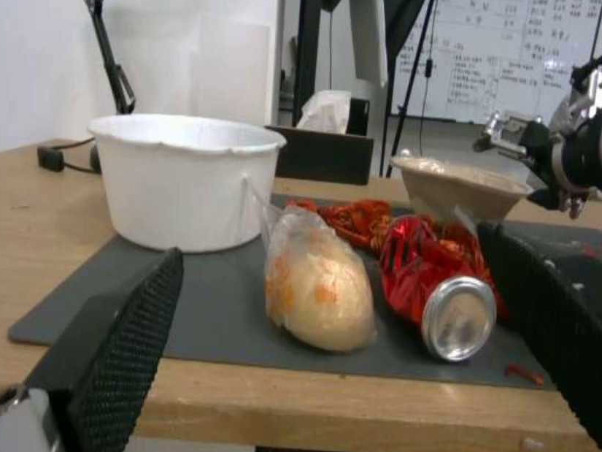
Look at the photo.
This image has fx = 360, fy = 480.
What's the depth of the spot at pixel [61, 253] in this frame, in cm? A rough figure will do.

34 cm

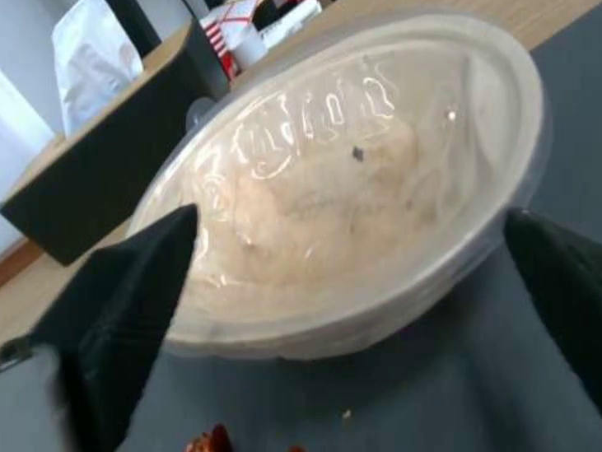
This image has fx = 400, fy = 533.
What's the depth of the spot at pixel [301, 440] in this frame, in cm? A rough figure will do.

19 cm

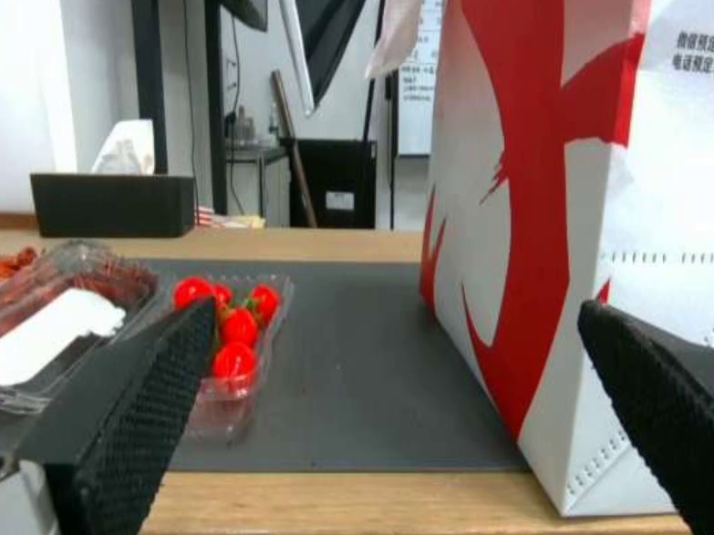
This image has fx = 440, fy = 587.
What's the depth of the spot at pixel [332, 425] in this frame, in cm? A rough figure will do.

25 cm

